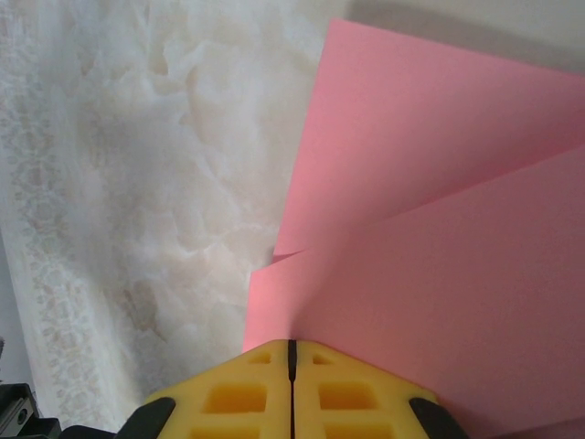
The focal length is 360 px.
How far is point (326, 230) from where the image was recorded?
82 mm

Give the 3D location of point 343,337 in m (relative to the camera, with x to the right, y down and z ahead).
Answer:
(0.012, 0.026, 0.082)

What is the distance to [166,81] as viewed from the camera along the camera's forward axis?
120 millimetres

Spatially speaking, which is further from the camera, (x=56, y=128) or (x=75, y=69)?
(x=56, y=128)

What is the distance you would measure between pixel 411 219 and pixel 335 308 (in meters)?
0.029

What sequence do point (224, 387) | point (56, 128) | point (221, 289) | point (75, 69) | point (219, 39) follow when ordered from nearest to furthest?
point (224, 387) → point (219, 39) → point (221, 289) → point (75, 69) → point (56, 128)

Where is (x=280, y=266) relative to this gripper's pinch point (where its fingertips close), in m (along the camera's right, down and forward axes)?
(-0.004, -0.024, 0.001)

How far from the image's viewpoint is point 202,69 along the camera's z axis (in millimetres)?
104

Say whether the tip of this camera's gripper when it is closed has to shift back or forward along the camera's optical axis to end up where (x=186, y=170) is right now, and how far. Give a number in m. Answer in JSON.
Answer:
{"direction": "forward", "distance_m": 0.028}

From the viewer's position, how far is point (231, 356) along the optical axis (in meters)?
0.121

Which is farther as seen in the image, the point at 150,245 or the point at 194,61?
the point at 150,245

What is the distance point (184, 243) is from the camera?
13.1 centimetres

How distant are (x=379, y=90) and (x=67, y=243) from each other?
26.3 cm

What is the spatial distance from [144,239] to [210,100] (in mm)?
78

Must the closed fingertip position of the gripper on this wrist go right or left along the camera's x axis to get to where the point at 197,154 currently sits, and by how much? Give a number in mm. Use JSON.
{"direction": "left", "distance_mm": 31}

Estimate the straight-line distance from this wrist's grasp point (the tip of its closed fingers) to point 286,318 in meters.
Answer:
0.011

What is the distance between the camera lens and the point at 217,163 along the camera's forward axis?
4.23 inches

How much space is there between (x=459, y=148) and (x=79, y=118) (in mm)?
197

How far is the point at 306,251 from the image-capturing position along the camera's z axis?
0.087 m

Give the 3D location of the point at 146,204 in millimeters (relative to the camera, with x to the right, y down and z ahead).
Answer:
(-60, -8, 148)

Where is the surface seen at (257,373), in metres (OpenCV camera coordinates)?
(-0.007, 0.030, 0.073)

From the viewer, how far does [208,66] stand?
102 mm

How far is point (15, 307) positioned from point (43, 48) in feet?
1.723

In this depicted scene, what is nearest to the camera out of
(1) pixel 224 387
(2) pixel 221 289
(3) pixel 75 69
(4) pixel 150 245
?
(1) pixel 224 387

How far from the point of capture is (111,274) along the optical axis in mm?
198

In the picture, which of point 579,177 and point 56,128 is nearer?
point 579,177

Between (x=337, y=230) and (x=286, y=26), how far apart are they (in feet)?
0.153
